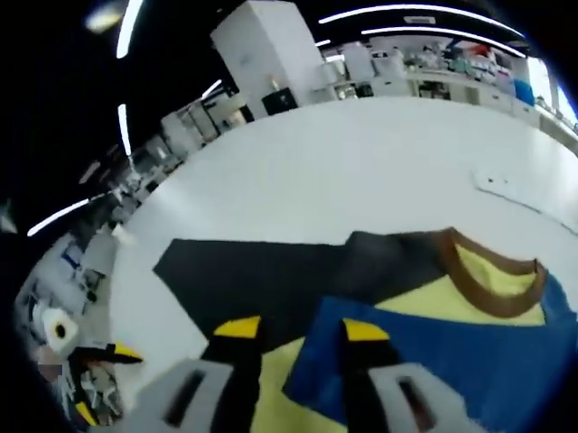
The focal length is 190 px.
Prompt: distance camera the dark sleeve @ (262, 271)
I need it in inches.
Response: About 7.9 in from the camera.

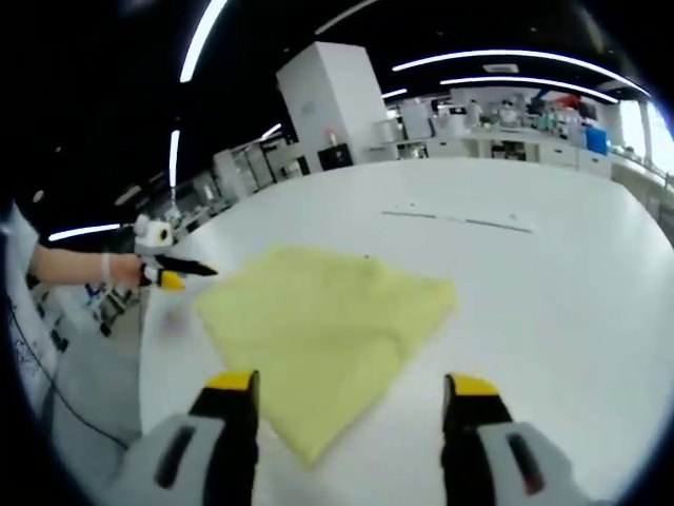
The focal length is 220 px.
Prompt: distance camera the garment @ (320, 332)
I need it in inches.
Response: About 8.4 in from the camera.

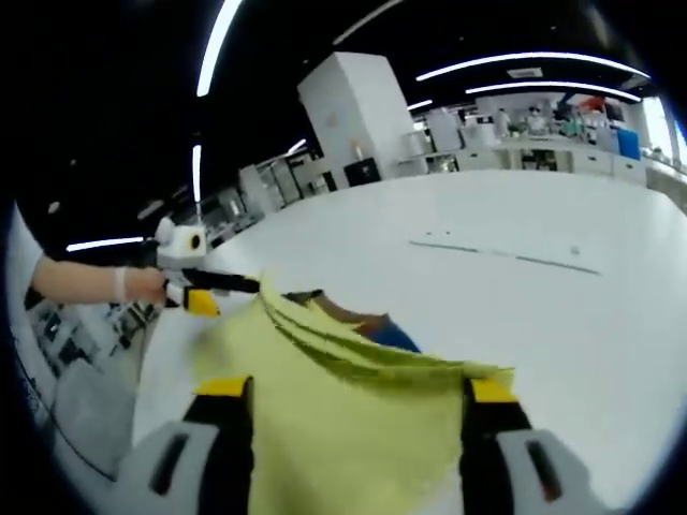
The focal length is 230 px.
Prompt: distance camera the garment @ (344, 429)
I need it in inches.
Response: About 5.0 in from the camera.

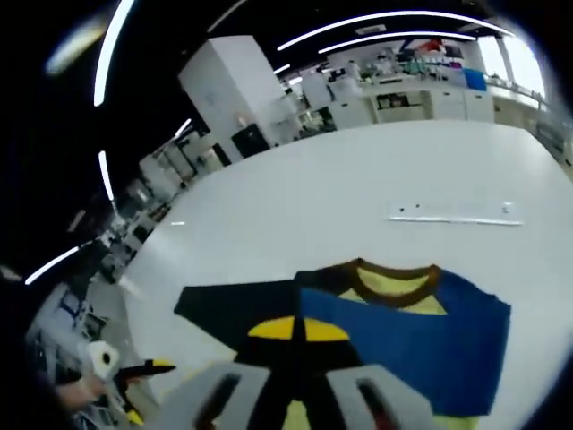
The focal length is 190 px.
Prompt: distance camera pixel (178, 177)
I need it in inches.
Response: About 191.7 in from the camera.

